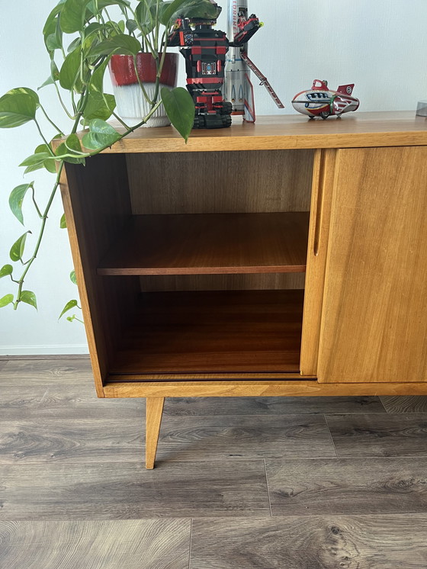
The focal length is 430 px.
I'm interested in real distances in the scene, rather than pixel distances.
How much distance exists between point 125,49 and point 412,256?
0.58m

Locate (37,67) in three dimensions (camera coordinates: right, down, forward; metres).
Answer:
(-0.46, -0.56, 1.11)

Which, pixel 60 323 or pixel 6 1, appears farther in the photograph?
pixel 60 323

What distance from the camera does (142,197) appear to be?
114 centimetres

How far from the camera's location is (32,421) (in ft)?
3.81

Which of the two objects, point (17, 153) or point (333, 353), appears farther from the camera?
point (17, 153)

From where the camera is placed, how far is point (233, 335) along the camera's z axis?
1014 millimetres

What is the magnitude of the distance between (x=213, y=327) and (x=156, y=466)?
35 cm

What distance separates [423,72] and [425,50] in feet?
0.16

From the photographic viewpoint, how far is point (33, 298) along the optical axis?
2.89ft

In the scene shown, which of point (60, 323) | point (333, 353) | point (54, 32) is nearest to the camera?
point (54, 32)

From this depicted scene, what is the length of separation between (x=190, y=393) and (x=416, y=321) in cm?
47

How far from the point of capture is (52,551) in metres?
0.83

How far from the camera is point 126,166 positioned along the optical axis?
110 cm

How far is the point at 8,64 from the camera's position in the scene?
43.9 inches

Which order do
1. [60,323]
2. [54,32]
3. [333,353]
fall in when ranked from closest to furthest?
[54,32]
[333,353]
[60,323]

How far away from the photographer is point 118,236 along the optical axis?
1.01 meters

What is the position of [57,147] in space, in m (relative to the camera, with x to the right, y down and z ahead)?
(-0.24, -0.21, 0.67)

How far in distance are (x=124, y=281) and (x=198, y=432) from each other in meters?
0.43

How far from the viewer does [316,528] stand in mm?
855

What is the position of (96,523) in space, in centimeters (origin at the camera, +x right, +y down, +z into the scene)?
(-24, 49, 88)

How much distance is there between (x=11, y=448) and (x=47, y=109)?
2.90ft
